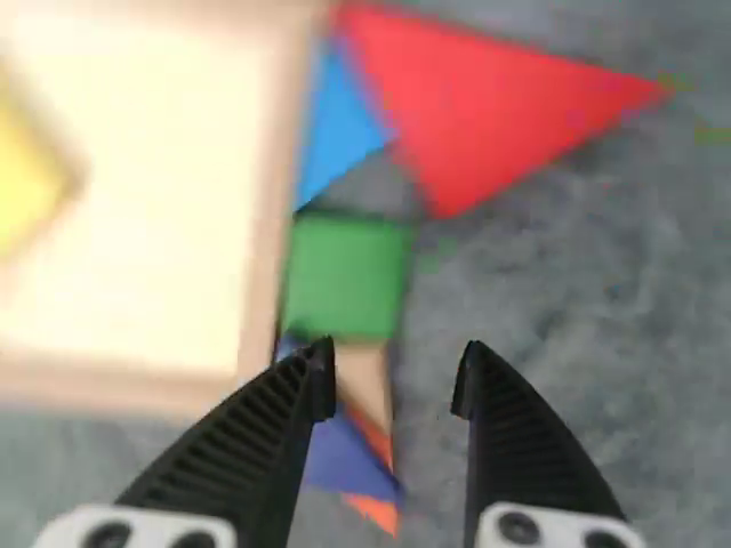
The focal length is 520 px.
> Determine the 3D coordinates of the green square in the camera frame, defined as x right, y down, z forward, and express them in m.
(-0.003, -0.002, 0.157)
